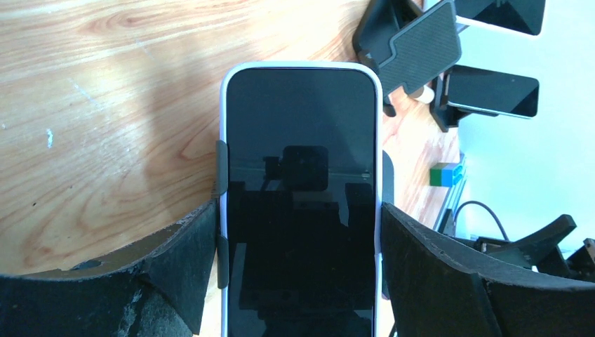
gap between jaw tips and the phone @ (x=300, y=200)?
It's 0.3 inches.
